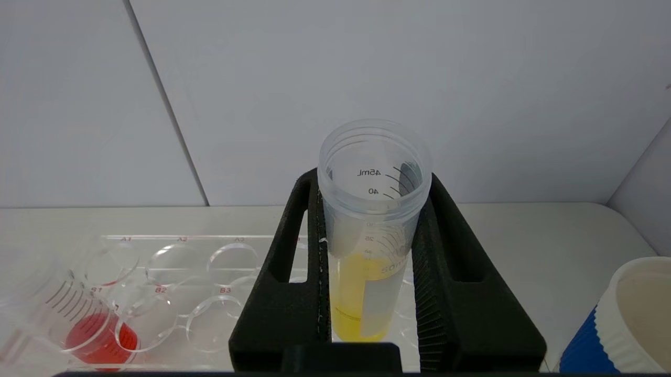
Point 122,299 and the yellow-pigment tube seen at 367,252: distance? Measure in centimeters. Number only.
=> 24
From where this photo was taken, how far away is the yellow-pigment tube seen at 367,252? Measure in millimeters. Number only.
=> 107
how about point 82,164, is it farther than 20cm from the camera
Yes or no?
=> yes
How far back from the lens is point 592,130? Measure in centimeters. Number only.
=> 28
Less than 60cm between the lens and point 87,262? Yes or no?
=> yes
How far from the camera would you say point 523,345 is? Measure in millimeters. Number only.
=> 66
